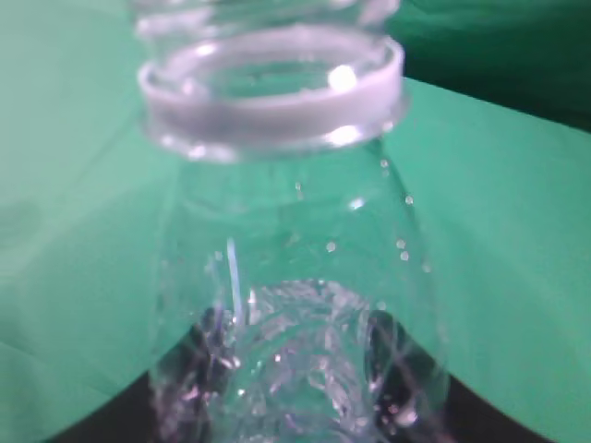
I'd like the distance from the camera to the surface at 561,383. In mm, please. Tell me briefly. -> The range from the camera to the surface at 561,383 is 281 millimeters.
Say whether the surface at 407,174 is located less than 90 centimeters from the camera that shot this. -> Yes
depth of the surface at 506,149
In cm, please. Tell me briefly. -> The surface at 506,149 lies at roughly 39.7 centimeters from the camera.
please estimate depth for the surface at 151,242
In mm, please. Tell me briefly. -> The range from the camera to the surface at 151,242 is 324 millimeters.
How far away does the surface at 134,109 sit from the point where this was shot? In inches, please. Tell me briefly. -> The depth of the surface at 134,109 is 15.8 inches.
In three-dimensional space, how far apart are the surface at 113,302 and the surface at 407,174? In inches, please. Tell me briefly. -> Straight-line distance, the surface at 113,302 to the surface at 407,174: 9.5 inches.
